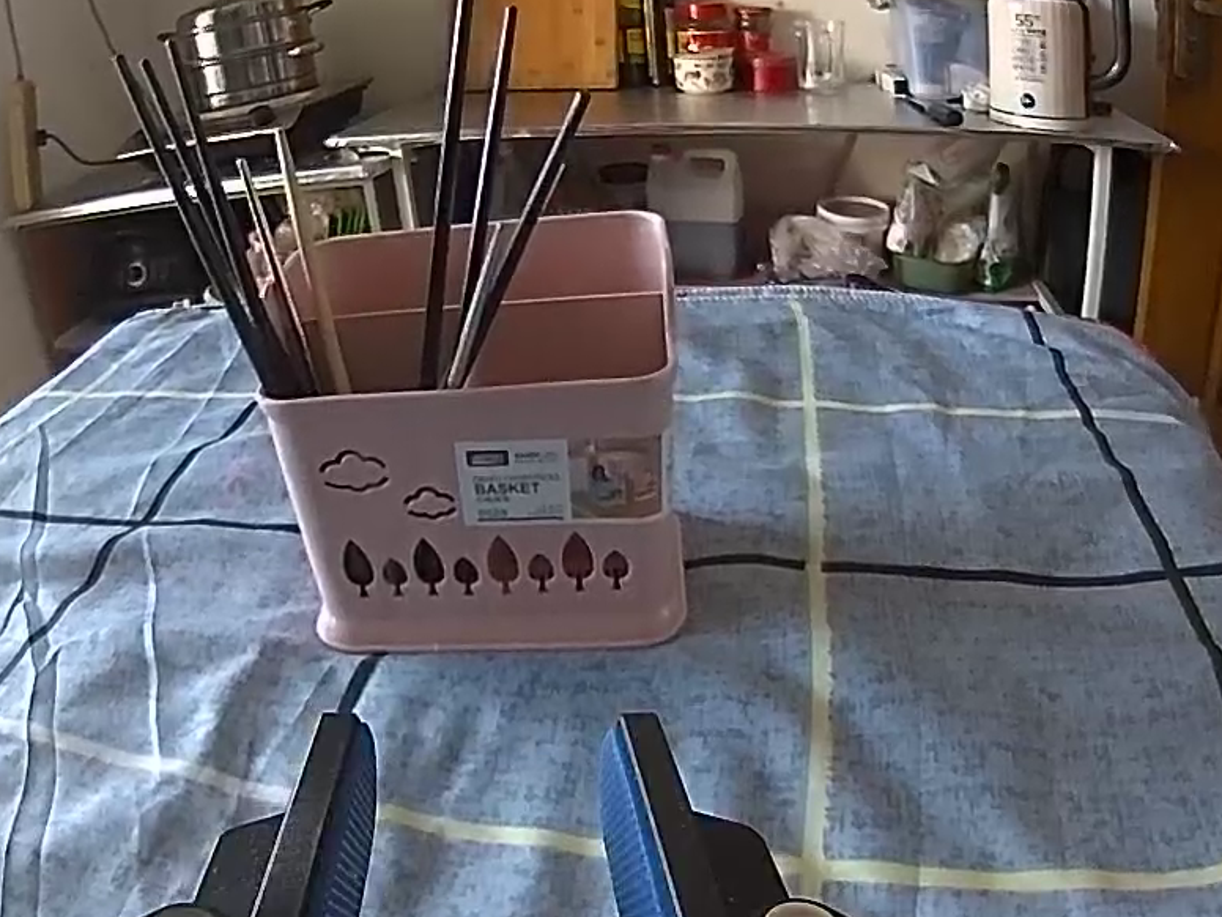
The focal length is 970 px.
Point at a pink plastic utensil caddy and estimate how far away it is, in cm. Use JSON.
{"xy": [499, 514], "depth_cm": 34.7}
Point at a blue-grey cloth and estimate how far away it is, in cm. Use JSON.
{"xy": [999, 664], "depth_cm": 31.5}
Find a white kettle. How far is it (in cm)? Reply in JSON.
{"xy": [1041, 73], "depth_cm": 101.5}
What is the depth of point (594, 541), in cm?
35.0
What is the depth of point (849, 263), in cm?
148.0
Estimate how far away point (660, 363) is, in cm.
35.1
